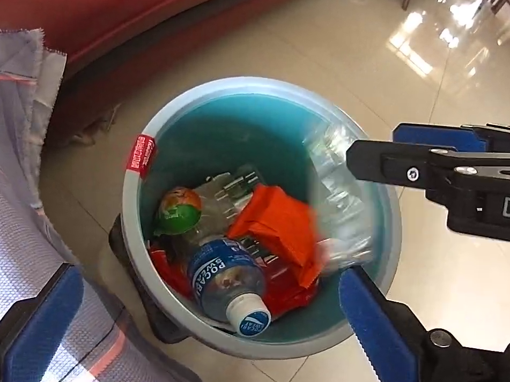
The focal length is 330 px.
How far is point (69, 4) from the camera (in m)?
0.349
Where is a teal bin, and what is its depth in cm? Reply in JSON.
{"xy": [262, 87], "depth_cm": 28.6}
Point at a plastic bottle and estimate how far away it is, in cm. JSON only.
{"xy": [226, 283], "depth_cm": 26.2}
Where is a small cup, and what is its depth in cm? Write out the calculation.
Position in the image: (177, 206)
Opposite edges: (178, 189), (178, 235)
Size in the image = 235 - 189 = 46 px
Actual size ≈ 5.0 cm
Depth = focal length * actual size / size in the image = 330 * 5.0 / 46 = 35.9 cm
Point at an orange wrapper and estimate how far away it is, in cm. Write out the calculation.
Position in the image: (281, 225)
Opposite edges: (245, 204), (321, 259)
Size in the image = sqrt((321 - 245)^2 + (259 - 204)^2) = 94 px
Actual size ≈ 9.0 cm
Depth = focal length * actual size / size in the image = 330 * 9.0 / 94 = 31.6 cm
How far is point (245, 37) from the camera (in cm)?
93.9
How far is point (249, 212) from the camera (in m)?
0.318
